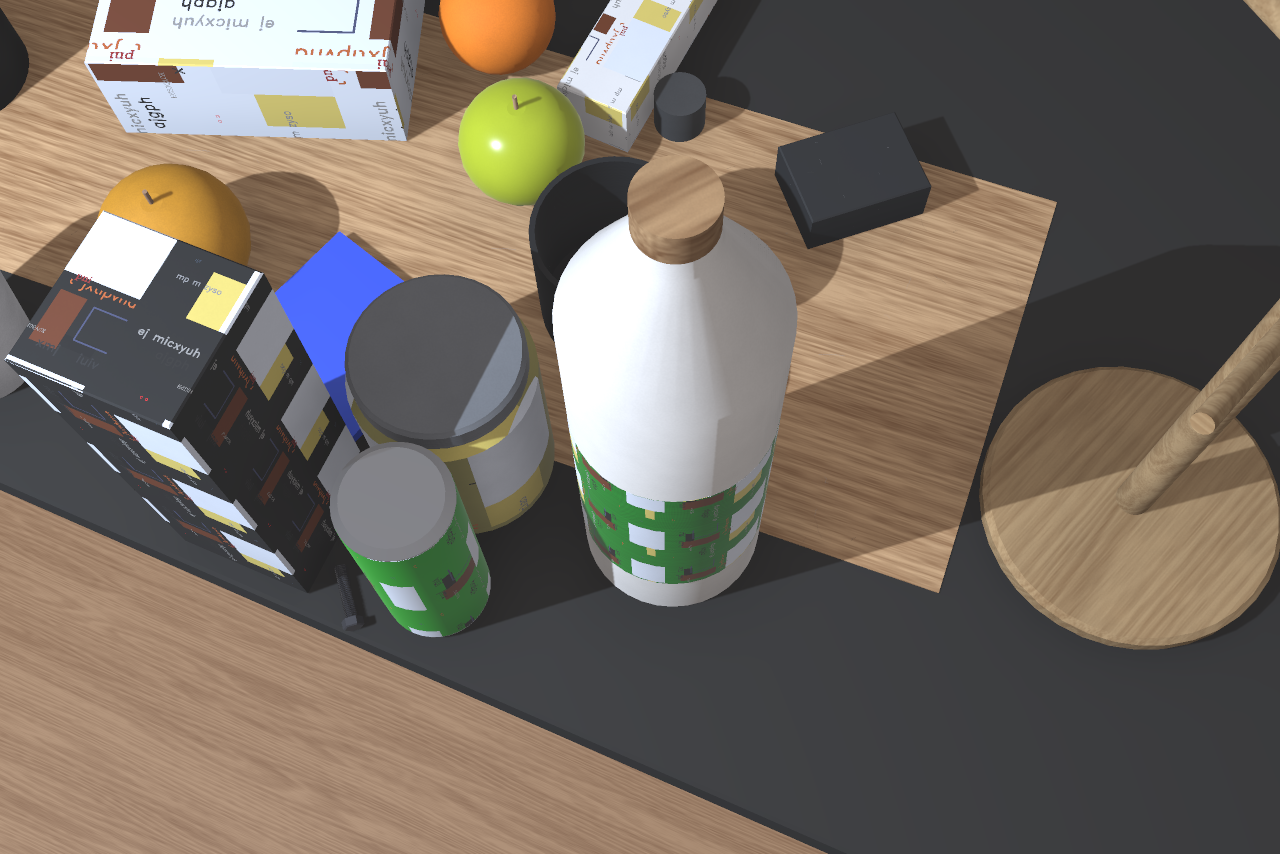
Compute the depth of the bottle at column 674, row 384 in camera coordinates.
The estimated depth of the bottle at column 674, row 384 from the camera is 48.1 cm.
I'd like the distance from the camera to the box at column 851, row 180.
The box at column 851, row 180 appears at a camera distance of 76.6 cm.
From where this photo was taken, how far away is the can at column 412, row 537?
The can at column 412, row 537 lies at roughly 58.3 cm from the camera.
